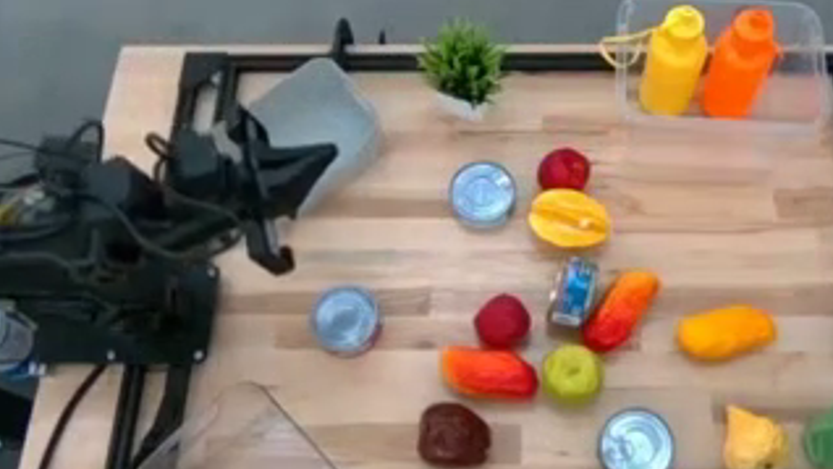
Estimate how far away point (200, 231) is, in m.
0.791
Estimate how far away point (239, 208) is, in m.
0.785
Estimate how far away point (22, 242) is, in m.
0.794
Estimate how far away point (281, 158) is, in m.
0.798
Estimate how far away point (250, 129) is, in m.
0.844
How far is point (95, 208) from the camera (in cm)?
71.8
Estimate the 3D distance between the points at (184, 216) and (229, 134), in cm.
9.0
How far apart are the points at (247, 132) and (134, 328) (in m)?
0.288
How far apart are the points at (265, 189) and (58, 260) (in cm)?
21.6
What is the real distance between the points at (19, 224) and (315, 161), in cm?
29.4
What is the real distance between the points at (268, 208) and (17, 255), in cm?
24.5
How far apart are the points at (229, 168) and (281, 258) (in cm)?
10.9
